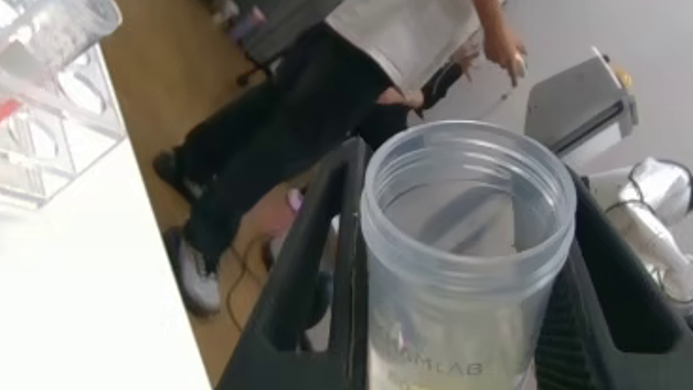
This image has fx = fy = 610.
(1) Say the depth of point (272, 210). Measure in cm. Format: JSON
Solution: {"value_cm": 244.7}
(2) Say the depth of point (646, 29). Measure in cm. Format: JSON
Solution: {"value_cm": 303.2}
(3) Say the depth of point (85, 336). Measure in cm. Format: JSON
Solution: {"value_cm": 33.5}
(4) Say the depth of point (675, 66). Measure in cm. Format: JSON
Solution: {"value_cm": 293.7}
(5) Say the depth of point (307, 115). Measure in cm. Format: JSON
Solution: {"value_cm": 164.9}
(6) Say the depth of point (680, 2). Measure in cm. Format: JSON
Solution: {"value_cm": 298.6}
